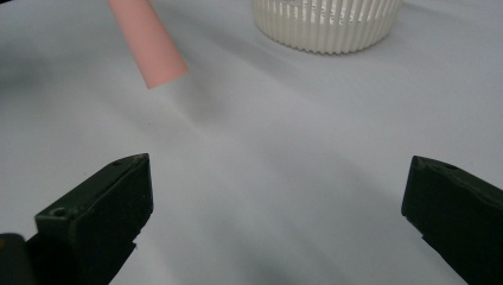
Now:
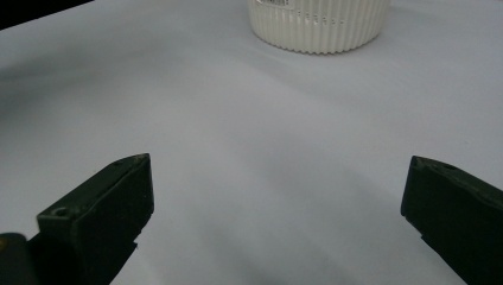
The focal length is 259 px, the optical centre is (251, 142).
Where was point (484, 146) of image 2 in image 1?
[490, 166]
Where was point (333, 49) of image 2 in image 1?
[339, 49]
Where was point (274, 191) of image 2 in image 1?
[270, 205]
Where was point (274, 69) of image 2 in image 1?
[276, 68]
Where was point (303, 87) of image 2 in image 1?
[305, 90]
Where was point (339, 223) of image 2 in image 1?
[334, 243]
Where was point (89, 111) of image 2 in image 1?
[84, 106]
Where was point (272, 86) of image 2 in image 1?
[273, 87]
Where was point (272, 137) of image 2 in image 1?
[270, 144]
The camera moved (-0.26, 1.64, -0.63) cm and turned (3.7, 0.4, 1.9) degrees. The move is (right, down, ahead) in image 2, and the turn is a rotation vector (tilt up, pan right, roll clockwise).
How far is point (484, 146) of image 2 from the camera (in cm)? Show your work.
Same point in image 1: (490, 166)
Lens distortion: small
Without the rotation = (490, 166) rotated by (-3.7, -0.4, -1.9) degrees = (489, 175)
Parallax in y = 175 - 146 = 29 px
Pixels from centre = 175 - 142 = 33 px
Depth = (focal length * move down - pixels from centre * move ahead) / parallax = (259 * 1.64 - 33 * (-0.63)) / 29 = (424.76 - (-20.79)) / 29 = 445.55 / 29 = 15.4 cm
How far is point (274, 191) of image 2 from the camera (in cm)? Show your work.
Same point in image 1: (270, 205)
Lens distortion: small
Without the rotation = (270, 205) rotated by (-3.7, -0.4, -1.9) degrees = (271, 222)
Parallax in y = 222 - 191 = 31 px
Pixels from centre = 222 - 142 = 80 px
Depth = (focal length * move down - pixels from centre * move ahead) / parallax = (259 * 1.64 - 80 * (-0.63)) / 31 = (424.76 - (-50.4)) / 31 = 475.16 / 31 = 15.3 cm
